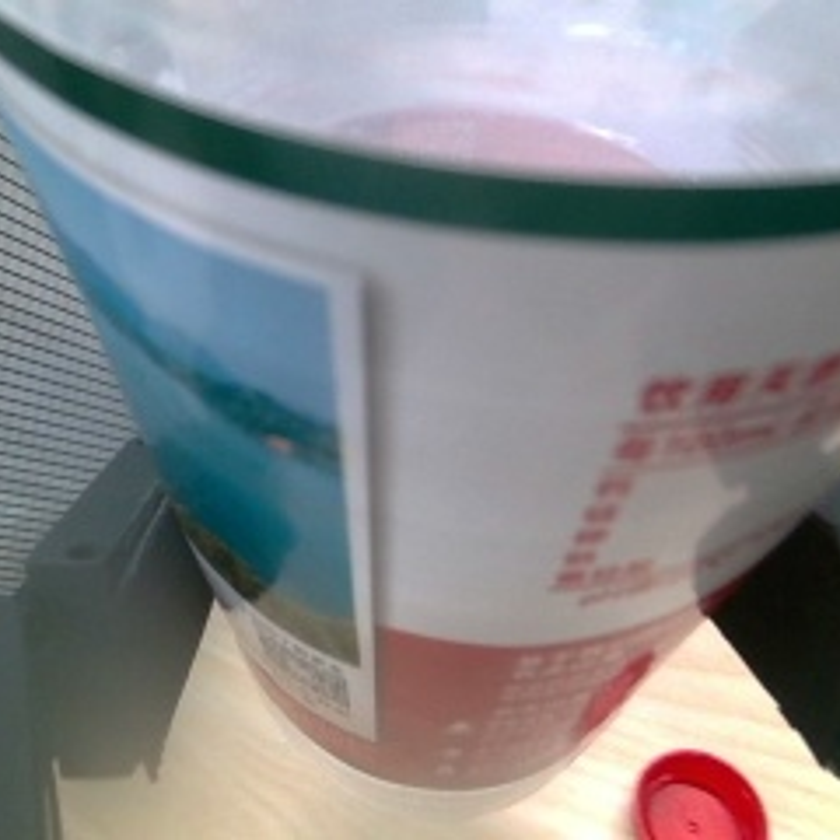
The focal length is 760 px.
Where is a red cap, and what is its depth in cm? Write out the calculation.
Location: (698, 803)
Opposite edges: (638, 794), (754, 794)
Size in pixels = 754 − 638 = 116 px
True size ≈ 3.0 cm
Distance from the camera = focal length × true size ÷ size in pixels = 760 × 3.0 ÷ 116 = 19.7 cm
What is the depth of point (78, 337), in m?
0.19
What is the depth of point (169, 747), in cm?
23.9
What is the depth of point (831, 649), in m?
0.07
